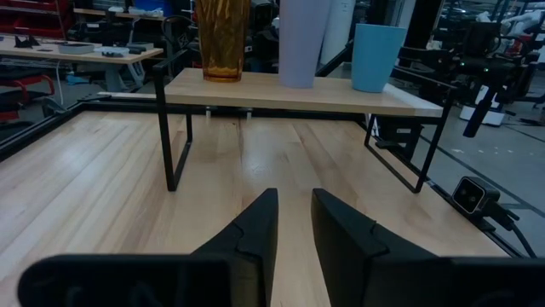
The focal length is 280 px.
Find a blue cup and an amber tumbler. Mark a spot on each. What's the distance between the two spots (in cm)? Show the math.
Blue cup: pixel (377, 38), depth: about 43.5 cm
Amber tumbler: pixel (222, 14), depth: about 41.7 cm
Gap across the image: about 24.4 cm
Depth gap = 43.5 - 41.7 = 1.8 cm
Distance = sqrt(gap across the image^2 + depth gap^2) = sqrt(24.4^2 + 1.8^2) = 24.5 cm
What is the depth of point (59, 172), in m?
0.429
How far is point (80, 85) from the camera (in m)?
2.492
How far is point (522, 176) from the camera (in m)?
2.058
